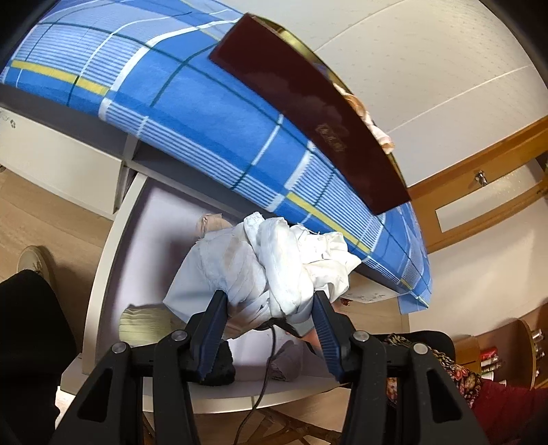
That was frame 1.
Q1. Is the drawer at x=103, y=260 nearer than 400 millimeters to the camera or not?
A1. Yes.

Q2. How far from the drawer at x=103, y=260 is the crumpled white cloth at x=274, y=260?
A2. 218 millimeters

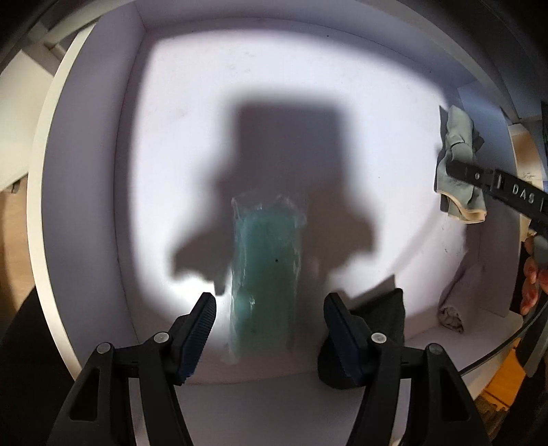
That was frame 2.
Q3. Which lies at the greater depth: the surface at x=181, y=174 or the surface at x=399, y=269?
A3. Farther: the surface at x=399, y=269

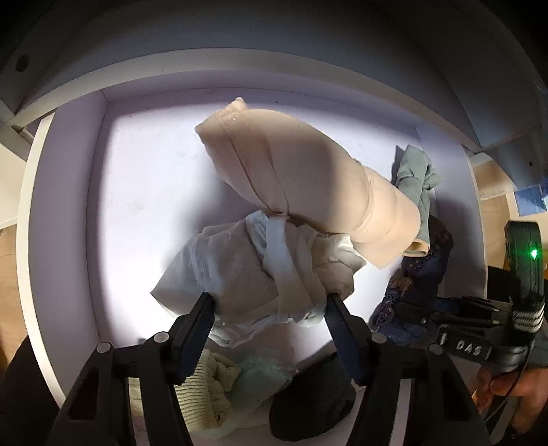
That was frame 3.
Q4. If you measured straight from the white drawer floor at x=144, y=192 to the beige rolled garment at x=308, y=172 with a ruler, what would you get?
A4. Around 127 millimeters, point to point.

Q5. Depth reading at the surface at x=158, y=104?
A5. I'd say 146 millimeters.

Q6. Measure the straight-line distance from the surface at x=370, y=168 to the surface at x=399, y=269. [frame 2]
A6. About 88 millimeters.

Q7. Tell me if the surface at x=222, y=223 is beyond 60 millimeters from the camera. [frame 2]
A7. Yes.

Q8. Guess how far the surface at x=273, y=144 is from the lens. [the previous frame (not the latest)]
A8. 121 millimeters.

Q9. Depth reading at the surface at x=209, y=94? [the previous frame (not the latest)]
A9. It's about 108 millimeters away.

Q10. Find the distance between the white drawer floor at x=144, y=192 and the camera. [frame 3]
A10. Approximately 143 millimeters.

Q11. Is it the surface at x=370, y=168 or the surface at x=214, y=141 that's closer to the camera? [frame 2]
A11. I'd say the surface at x=214, y=141.

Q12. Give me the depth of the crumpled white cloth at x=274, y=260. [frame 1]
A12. 99 millimeters.

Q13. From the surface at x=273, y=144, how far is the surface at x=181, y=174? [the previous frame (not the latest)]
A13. Roughly 58 millimeters in a straight line.

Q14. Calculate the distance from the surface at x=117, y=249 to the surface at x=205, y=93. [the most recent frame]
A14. 161 millimeters or so.

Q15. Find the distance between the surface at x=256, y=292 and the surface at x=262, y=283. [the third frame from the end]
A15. approx 5 millimeters

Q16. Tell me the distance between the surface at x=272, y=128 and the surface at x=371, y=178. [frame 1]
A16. About 116 millimeters, straight-line.

